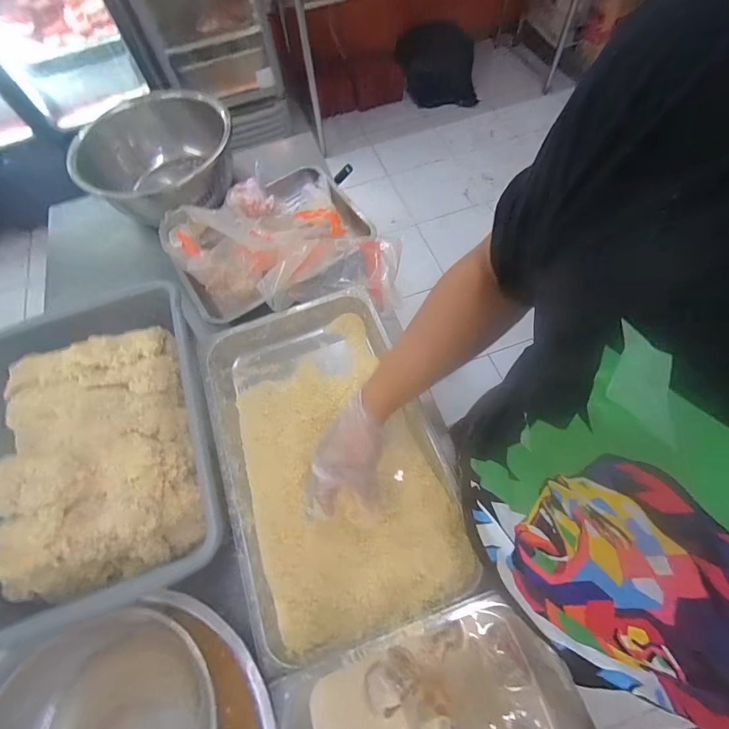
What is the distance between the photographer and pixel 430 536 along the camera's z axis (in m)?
0.522

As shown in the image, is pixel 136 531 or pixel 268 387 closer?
pixel 136 531

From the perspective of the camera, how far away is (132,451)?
19.53 inches

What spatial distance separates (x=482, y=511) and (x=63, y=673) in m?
0.549

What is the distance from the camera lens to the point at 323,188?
2.732 feet

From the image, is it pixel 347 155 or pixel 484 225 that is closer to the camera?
pixel 484 225

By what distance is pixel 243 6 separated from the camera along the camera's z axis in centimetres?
181.2

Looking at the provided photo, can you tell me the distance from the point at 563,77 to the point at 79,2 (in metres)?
2.377

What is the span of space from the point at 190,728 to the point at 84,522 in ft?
0.898

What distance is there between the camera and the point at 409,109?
223.0 cm

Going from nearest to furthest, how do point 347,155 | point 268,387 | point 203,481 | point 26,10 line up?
point 203,481
point 268,387
point 26,10
point 347,155

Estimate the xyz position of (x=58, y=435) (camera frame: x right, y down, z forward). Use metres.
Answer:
(-0.407, 0.094, 0.494)

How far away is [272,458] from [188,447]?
5.29 inches

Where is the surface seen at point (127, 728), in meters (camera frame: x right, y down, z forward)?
(-0.282, 0.433, 0.441)

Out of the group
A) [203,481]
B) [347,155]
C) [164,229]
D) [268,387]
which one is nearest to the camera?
[203,481]

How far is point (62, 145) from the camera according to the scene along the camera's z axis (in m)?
1.801

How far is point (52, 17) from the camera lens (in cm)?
158.3

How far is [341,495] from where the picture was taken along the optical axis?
0.480 metres

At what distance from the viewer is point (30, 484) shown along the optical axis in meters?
0.466

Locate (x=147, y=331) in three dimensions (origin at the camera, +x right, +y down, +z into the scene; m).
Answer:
(-0.345, -0.052, 0.589)

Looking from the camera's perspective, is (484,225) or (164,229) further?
(484,225)

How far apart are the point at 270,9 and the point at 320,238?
2.054 m

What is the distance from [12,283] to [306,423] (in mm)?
2336
